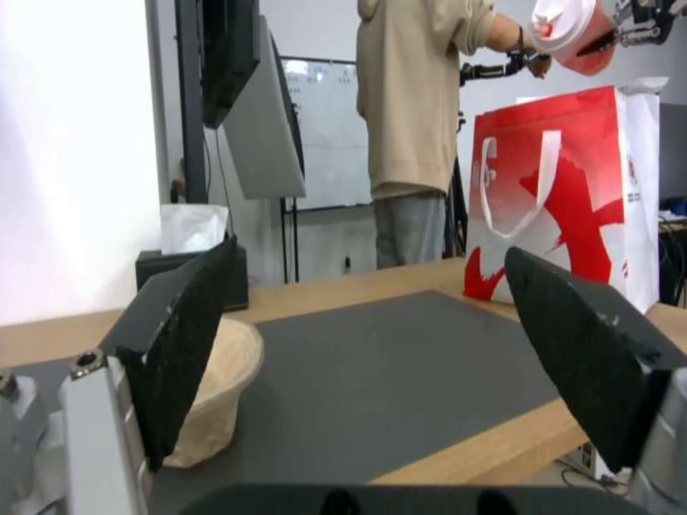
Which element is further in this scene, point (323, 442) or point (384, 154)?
point (384, 154)

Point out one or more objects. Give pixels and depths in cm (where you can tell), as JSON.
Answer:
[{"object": "red-and-white takeout bag", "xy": [572, 192], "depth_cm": 53.6}, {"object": "red paper cup", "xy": [572, 31]}, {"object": "beige shallow bowl", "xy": [215, 386]}]

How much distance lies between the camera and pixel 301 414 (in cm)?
38.6

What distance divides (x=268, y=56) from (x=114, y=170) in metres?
1.094

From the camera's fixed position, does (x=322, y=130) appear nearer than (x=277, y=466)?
No

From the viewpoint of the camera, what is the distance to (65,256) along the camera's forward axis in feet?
2.375

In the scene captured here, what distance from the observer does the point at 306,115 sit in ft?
9.643

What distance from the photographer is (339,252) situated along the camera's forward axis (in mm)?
3396

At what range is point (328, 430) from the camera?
14.26 inches

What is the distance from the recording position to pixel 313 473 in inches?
12.22

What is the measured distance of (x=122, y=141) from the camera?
735 mm

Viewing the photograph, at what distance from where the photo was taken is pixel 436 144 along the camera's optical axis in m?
1.297

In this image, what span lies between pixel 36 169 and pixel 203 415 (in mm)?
686

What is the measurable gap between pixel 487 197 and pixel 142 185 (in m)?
0.715

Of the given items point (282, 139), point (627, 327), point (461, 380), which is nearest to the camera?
point (627, 327)

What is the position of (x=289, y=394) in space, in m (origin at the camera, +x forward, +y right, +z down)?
(0.425, -0.068, 0.126)

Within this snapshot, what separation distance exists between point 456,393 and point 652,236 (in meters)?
0.457

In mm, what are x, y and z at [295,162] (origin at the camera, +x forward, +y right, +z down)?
(1886, -269, -388)
